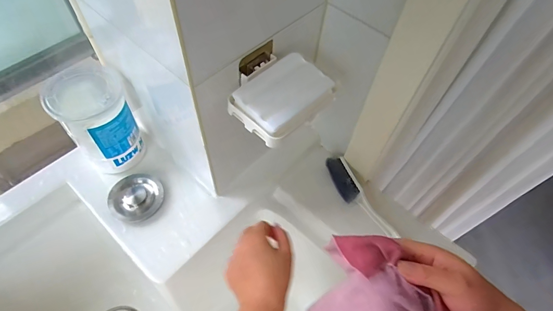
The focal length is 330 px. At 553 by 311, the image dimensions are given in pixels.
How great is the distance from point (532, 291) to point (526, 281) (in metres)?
0.043

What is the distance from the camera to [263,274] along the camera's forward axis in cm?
39.5

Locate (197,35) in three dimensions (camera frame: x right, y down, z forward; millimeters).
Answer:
(-119, -180, 498)

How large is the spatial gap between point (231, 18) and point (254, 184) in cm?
27.1

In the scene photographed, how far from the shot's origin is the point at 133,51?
1.636 feet

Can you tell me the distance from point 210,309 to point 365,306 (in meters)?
0.474

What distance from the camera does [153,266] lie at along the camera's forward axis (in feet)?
1.588

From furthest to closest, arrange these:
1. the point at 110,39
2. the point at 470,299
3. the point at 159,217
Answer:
the point at 159,217
the point at 110,39
the point at 470,299

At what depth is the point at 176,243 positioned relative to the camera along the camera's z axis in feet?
1.669

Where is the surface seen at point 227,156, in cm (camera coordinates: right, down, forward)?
(-8.4, 0.1, 56.3)

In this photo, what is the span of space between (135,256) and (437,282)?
408mm

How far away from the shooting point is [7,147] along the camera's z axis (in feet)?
3.839

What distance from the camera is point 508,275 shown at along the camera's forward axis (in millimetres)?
1400

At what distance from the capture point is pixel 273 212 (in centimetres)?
58.1

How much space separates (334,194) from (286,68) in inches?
12.57

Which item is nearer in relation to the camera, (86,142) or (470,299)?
(470,299)

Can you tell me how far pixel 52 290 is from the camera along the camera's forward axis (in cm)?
62.6

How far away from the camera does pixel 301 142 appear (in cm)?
63.2

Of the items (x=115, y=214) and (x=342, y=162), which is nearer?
(x=115, y=214)

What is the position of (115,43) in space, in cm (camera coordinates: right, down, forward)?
(-23.6, -16.4, 48.6)

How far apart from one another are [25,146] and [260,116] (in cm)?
126.1

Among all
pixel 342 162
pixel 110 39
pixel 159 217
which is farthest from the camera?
pixel 342 162

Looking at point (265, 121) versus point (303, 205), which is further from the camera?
point (303, 205)
